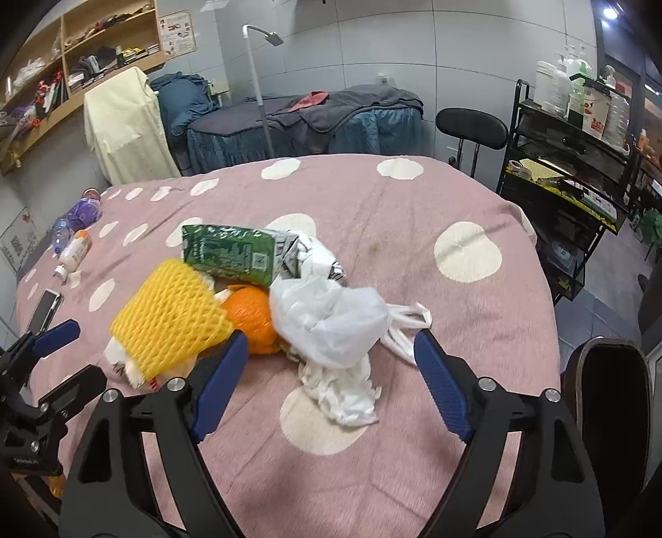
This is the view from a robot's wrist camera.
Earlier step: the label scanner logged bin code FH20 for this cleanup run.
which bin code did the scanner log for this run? FH20
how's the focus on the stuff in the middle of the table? Fairly sharp
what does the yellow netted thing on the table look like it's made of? It looks like soft plastic foam mesh.
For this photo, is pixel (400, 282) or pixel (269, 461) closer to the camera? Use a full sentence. Weighing pixel (400, 282) against pixel (269, 461) for camera distance, the nearer is pixel (269, 461).
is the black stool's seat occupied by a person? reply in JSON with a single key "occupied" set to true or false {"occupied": false}
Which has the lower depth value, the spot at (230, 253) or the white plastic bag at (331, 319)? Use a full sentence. Of the two, the spot at (230, 253) and the white plastic bag at (331, 319), the one nearest the camera is the white plastic bag.
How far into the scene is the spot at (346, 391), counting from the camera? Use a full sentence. From the lens, the spot at (346, 391) is about 155mm away.
